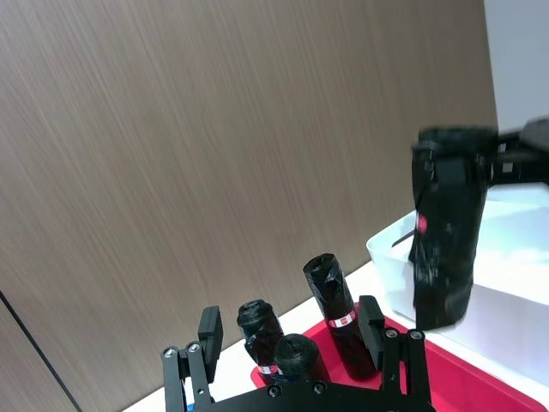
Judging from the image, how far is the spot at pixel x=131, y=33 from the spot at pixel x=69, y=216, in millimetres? around 260 mm
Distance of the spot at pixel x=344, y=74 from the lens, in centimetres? around 60.0 cm
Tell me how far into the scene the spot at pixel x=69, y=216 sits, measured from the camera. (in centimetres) around 44.9 cm
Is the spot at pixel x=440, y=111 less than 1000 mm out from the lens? yes
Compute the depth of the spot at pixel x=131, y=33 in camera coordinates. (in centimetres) around 45.3 cm
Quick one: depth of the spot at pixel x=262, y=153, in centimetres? around 55.8 cm
